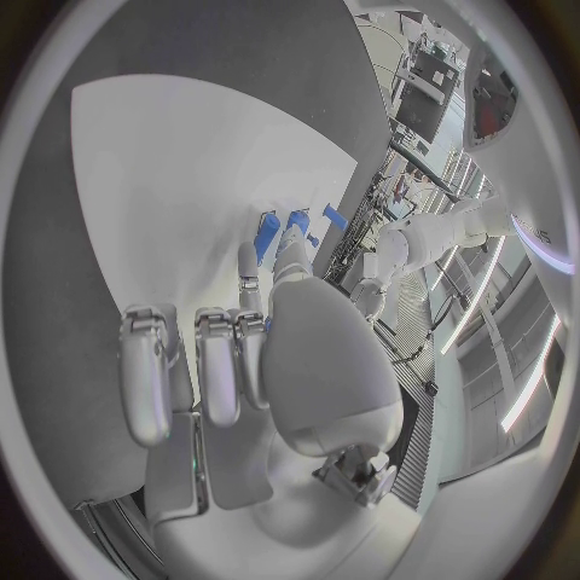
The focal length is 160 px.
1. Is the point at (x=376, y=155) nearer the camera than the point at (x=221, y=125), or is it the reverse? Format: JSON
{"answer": "point at (x=221, y=125)"}
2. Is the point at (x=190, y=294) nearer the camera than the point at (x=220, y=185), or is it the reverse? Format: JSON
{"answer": "point at (x=220, y=185)"}
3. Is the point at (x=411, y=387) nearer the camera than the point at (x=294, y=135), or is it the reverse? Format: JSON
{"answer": "point at (x=294, y=135)"}
